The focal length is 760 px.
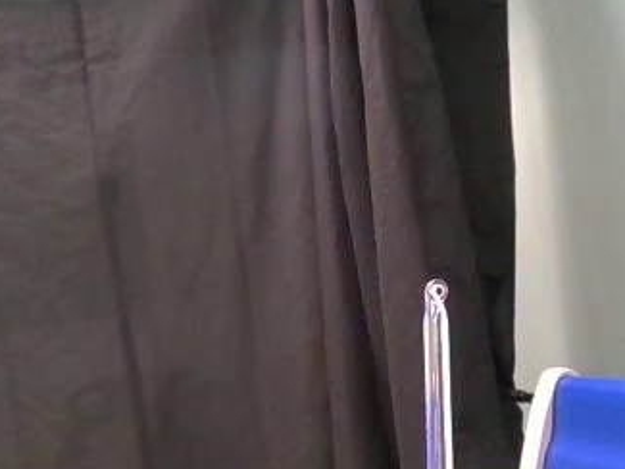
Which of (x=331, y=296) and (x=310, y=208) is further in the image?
(x=310, y=208)

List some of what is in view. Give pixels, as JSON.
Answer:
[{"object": "rod", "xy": [437, 464]}]

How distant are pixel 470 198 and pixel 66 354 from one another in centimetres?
66.7

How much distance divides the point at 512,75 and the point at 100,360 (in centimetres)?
82.8

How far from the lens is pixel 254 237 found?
1190 mm

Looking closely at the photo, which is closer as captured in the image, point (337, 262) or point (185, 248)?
point (337, 262)

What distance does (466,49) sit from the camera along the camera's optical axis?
1212mm

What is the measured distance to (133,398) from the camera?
46.45 inches

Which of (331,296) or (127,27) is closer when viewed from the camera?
(331,296)

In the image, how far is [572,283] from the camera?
46.14 inches

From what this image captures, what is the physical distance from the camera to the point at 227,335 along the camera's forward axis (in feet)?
3.872

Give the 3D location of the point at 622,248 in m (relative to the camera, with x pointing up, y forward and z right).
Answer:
(-0.019, 1.034, 0.438)

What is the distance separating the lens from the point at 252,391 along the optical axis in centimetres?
116.9

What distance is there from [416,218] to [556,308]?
1.466 feet

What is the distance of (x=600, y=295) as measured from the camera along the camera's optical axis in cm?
109.1

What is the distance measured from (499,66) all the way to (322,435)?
2.106 ft

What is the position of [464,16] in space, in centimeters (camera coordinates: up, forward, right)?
(34.7, 122.0, 24.4)

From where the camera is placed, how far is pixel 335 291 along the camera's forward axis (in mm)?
1022
